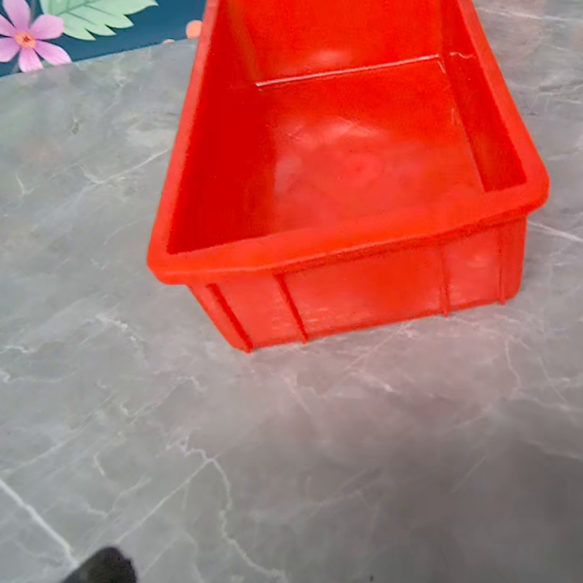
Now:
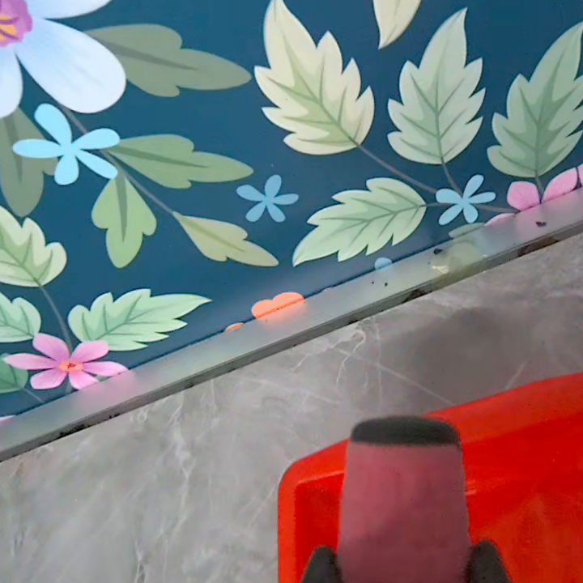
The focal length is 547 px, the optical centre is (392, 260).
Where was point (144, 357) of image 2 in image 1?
[88, 52]
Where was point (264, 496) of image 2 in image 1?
[182, 93]
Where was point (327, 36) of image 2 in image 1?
out of view
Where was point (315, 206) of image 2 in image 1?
out of view
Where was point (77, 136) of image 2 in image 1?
out of view
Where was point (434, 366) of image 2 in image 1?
hidden
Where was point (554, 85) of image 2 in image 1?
out of view
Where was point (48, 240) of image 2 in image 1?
out of view
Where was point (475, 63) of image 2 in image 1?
out of view
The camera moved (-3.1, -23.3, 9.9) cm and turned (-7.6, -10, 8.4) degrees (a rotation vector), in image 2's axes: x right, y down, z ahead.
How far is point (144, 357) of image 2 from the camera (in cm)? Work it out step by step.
Same point in image 1: (88, 52)
Lens distortion: small, but non-square pixels can throw off triangulation
Depth by eye ≈ 33.4 cm
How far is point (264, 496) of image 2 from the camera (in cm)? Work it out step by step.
Same point in image 1: (182, 93)
Lens distortion: small, but non-square pixels can throw off triangulation
Depth by eye ≈ 25.2 cm
